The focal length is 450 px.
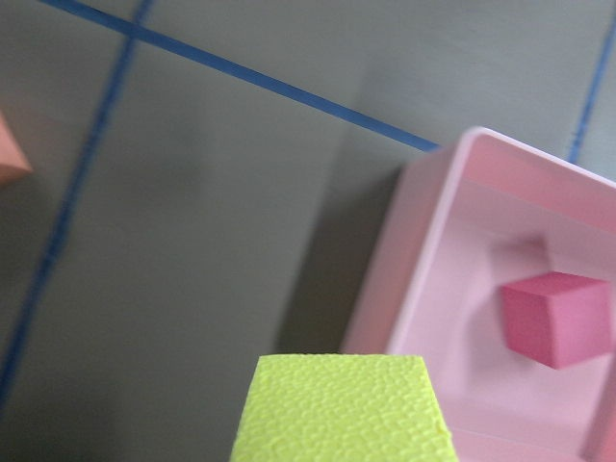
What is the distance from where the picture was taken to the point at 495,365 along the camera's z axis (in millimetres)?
414

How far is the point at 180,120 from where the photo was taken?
350mm

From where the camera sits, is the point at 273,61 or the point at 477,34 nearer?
the point at 273,61

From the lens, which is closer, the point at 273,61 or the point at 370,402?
the point at 370,402

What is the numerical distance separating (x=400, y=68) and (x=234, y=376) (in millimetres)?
295

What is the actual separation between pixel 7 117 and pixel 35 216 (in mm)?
74

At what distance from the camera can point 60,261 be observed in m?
0.337

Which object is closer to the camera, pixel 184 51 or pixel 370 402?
pixel 370 402

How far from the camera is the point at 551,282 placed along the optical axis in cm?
39.0

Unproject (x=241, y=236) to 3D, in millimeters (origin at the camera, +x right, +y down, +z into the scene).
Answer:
(-55, 2, 363)

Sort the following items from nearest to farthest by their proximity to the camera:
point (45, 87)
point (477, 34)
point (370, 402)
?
point (370, 402)
point (45, 87)
point (477, 34)

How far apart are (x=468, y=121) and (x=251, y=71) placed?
0.637ft

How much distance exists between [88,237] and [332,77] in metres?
0.232

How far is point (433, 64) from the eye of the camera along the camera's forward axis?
1.280 feet

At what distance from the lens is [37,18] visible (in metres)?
0.328

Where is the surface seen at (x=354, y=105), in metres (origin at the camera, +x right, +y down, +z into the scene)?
(0.039, -0.108, 0.377)

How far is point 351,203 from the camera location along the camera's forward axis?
380 millimetres

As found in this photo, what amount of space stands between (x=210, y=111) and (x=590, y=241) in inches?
14.55

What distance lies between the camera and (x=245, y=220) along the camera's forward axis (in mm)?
363

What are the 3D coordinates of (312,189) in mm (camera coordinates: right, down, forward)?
(3, -37, 373)

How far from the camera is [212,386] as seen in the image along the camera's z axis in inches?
14.31

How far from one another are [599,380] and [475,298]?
0.161 metres

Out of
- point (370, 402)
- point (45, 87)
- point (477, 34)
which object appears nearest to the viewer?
point (370, 402)
